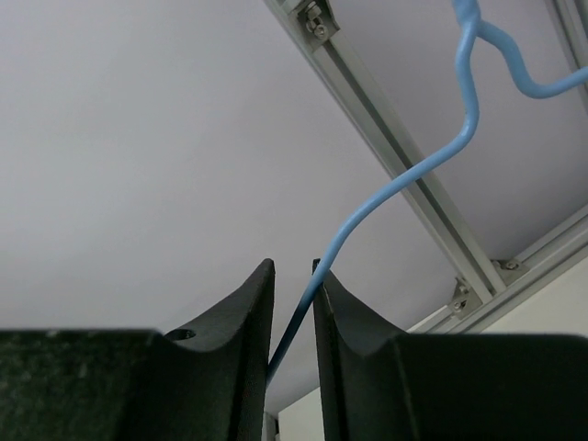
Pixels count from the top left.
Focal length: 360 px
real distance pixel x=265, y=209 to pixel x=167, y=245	0.148m.
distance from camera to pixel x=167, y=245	0.505m.
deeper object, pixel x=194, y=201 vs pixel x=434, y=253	Pixel x=434, y=253.
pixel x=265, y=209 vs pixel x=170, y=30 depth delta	0.107m.
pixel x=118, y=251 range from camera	0.501m.
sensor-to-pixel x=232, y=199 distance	0.488m.
